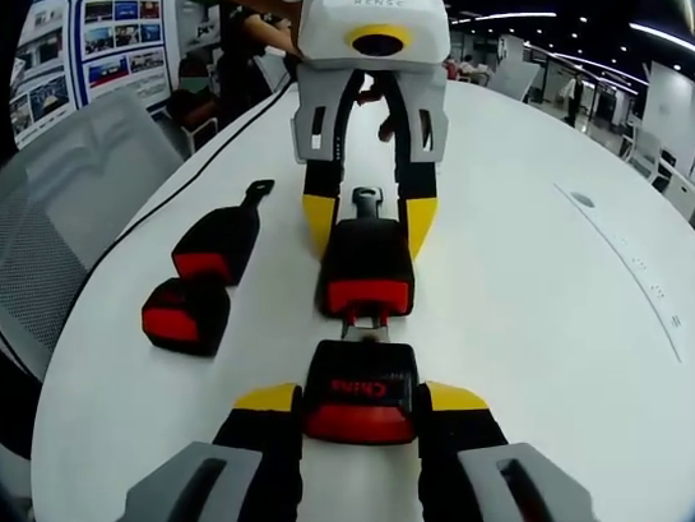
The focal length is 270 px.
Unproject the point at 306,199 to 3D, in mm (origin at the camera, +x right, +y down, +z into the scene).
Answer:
(-26, -39, 167)

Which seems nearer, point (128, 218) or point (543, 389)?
point (543, 389)

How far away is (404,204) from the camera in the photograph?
0.554 feet

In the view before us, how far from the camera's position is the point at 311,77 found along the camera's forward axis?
5.14 inches

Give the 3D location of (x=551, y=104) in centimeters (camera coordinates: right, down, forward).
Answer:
(407.2, -318.4, 353.7)

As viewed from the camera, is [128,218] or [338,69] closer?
[338,69]

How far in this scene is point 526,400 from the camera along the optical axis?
114 mm

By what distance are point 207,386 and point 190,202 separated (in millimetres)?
241

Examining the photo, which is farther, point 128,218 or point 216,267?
point 128,218

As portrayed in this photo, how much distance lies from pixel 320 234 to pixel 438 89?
12.1 centimetres

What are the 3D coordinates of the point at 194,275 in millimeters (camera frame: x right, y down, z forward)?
(-103, 9, 161)

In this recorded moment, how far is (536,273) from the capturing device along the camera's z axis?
18.4cm

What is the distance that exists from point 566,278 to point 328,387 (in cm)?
21.5

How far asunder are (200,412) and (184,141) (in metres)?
2.065

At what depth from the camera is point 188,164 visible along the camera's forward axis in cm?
39.2

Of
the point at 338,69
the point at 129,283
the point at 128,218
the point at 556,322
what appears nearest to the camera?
the point at 338,69

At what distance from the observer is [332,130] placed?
147mm

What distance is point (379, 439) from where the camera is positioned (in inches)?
3.70

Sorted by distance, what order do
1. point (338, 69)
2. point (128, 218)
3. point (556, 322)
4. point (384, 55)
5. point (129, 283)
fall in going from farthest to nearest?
point (128, 218) > point (129, 283) > point (556, 322) > point (338, 69) > point (384, 55)

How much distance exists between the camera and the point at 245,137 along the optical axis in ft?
1.509

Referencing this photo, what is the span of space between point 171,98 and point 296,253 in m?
2.058

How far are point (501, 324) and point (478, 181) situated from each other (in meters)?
0.208

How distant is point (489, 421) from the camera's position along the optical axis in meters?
0.069
